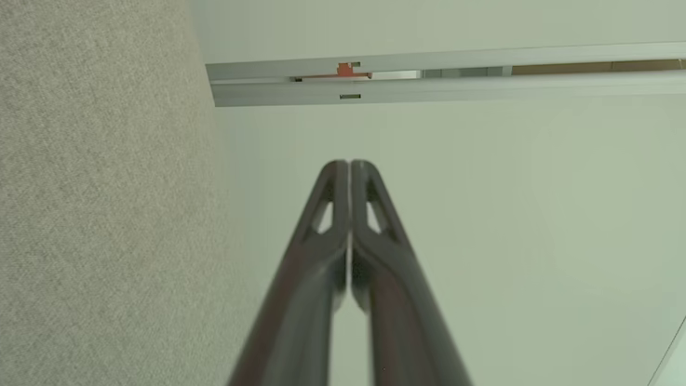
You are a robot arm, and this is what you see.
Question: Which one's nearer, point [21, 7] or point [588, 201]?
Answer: Point [21, 7]

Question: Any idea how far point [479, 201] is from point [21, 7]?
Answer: 80.1 cm

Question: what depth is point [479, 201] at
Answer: 87.0 cm

